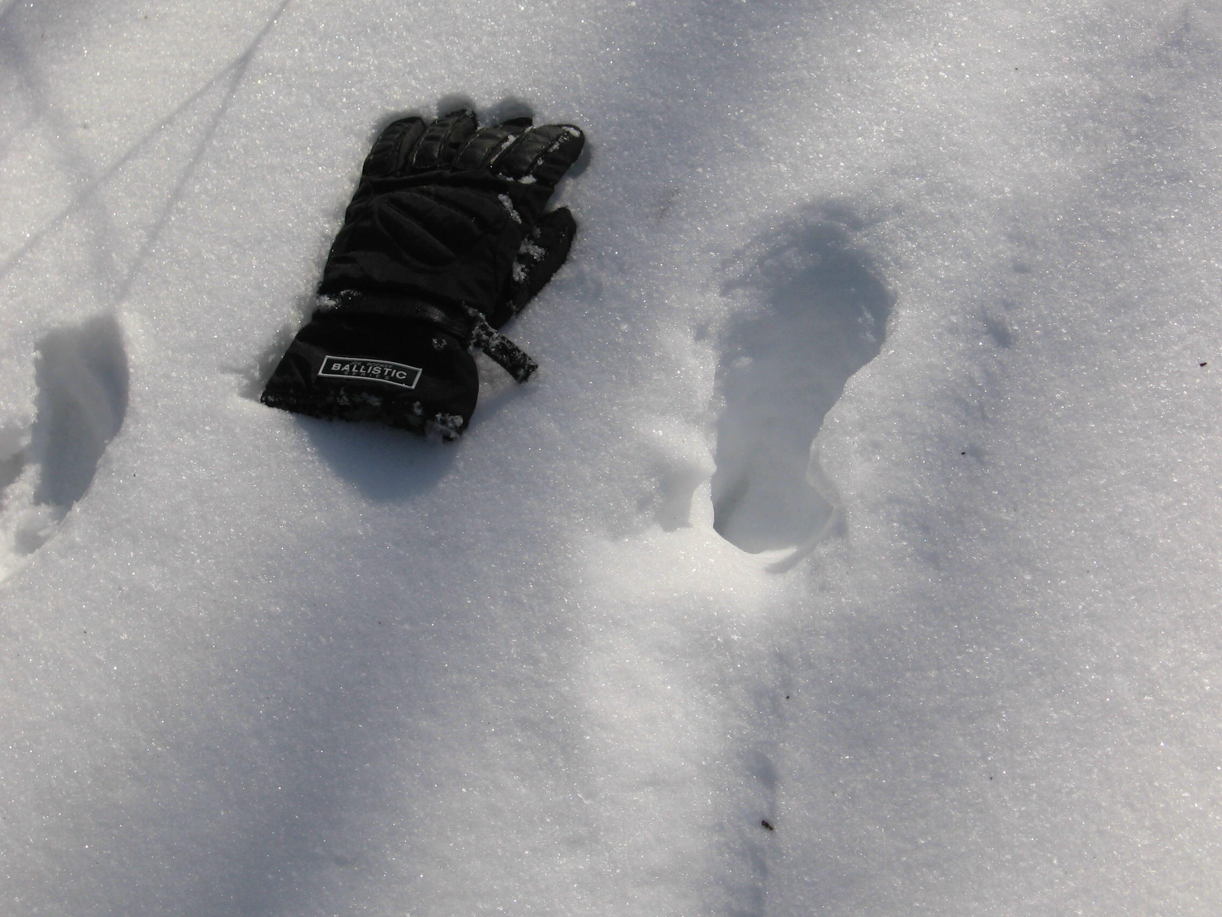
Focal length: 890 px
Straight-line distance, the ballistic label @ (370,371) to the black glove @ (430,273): 3 in.
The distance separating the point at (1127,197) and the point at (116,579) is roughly 31 in.
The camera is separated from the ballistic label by 25 in.
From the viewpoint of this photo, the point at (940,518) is 23 in away.
